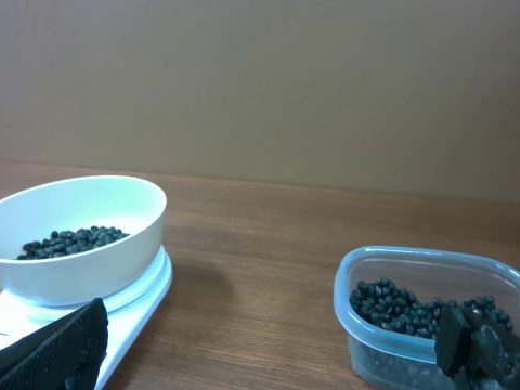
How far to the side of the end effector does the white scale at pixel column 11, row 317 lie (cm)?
Approximately 24 cm to the left.
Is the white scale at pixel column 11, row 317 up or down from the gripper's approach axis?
It's down.
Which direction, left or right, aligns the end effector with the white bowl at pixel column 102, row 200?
The white bowl at pixel column 102, row 200? left.
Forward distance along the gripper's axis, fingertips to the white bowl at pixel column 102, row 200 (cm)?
Looks like 29 cm.
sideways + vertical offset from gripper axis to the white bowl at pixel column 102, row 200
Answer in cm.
It's 20 cm to the left and 10 cm down.
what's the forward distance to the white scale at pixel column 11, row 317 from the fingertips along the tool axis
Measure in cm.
16 cm in the pointing direction.
